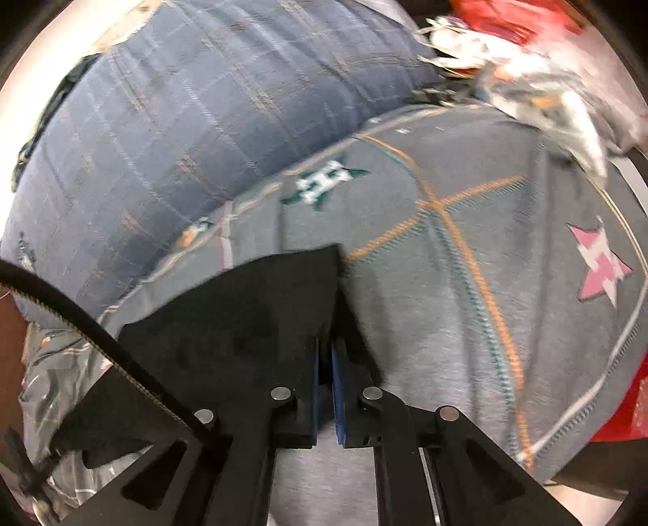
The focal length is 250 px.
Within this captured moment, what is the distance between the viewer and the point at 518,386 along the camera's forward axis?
114mm

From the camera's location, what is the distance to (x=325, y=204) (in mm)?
263

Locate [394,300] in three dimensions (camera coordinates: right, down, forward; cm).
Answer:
(5.4, 1.7, 18.2)

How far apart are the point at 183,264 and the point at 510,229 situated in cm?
40.8

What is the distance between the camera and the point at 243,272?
0.698 feet

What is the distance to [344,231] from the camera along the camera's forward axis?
9.15 inches

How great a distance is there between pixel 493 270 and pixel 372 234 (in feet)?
0.36

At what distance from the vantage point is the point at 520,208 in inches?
6.56

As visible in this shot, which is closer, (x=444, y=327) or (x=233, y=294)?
(x=444, y=327)

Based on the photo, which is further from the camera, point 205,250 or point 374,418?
point 205,250

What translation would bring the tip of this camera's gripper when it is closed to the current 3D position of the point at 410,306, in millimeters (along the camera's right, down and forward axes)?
(64, -16, 45)

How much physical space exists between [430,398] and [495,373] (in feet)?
0.16

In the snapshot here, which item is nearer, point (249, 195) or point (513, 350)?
point (513, 350)

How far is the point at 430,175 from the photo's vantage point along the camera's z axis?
22.5 centimetres

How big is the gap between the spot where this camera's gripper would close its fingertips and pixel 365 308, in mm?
68

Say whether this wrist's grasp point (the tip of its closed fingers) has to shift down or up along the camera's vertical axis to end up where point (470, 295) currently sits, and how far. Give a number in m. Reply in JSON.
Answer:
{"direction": "up", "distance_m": 0.024}

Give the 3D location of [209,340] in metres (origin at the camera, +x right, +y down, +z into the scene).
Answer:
(-0.094, 0.051, 0.188)

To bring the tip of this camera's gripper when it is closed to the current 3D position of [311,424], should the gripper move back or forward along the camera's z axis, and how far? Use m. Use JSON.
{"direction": "back", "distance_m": 0.061}

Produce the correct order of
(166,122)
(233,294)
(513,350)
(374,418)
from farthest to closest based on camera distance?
(166,122)
(233,294)
(513,350)
(374,418)

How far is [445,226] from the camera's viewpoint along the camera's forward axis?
0.19 metres

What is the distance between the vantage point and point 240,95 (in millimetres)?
299

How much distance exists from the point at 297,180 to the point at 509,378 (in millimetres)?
321

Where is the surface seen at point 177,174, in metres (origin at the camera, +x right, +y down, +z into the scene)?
(-0.245, -0.175, 0.344)

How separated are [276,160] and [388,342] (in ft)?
1.13

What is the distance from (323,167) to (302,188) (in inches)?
1.77

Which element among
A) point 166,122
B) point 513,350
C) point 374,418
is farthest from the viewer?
point 166,122

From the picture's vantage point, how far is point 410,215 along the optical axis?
0.693 ft
